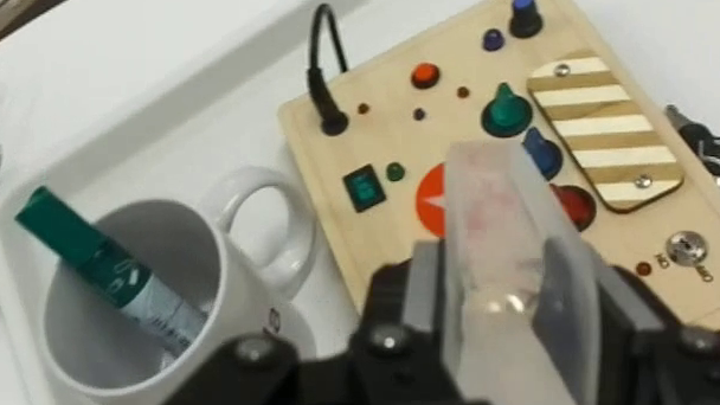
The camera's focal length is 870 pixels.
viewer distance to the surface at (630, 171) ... 36.8 cm
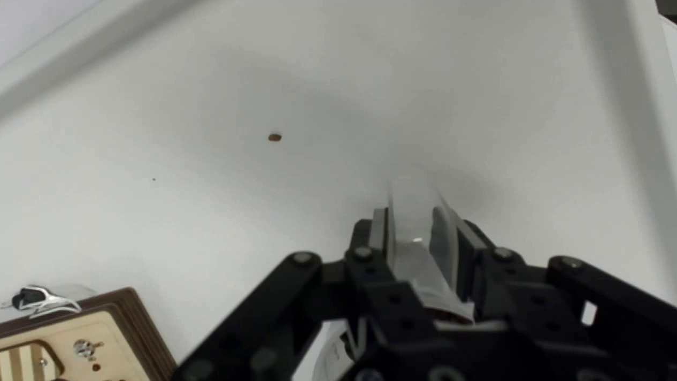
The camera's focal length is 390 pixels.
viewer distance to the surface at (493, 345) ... 9.3 cm
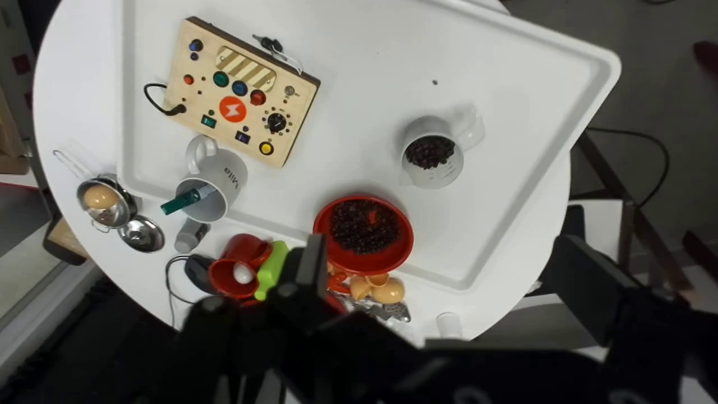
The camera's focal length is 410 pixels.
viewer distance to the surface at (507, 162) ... 63.5 cm
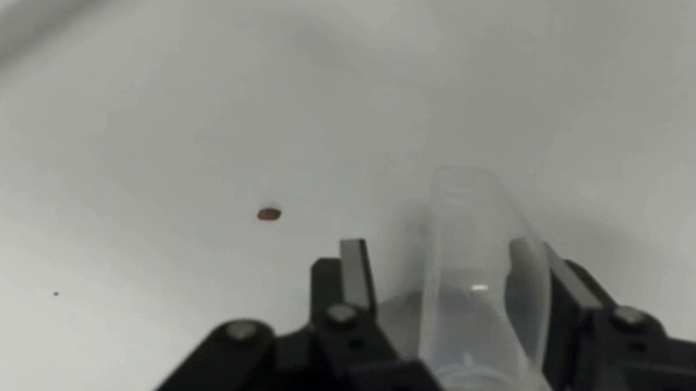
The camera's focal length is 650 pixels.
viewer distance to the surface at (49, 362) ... 26.1 cm
